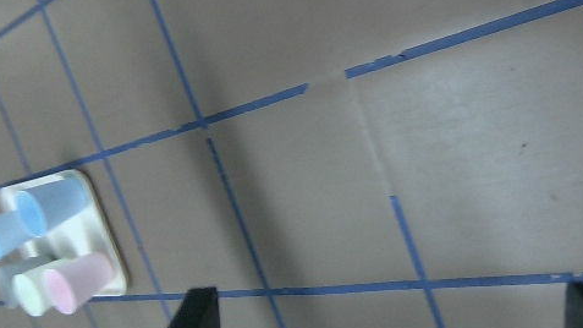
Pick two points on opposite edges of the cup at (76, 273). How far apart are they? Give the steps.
Real size ≈ 6.5 cm
Edge pixels: (70, 260), (89, 298)
Apparent size = √((89 − 70)² + (298 − 260)²) = 42 px
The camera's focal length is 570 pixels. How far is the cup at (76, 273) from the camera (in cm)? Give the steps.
Depth = focal length × real size / apparent size = 570 × 6.5 / 42 = 88.2 cm
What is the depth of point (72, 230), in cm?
96.8
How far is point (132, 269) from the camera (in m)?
0.91
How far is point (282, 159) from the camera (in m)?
0.67
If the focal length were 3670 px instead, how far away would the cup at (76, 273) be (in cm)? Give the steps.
Depth = focal length × real size / apparent size = 3670 × 6.5 / 42 = 568.0 cm
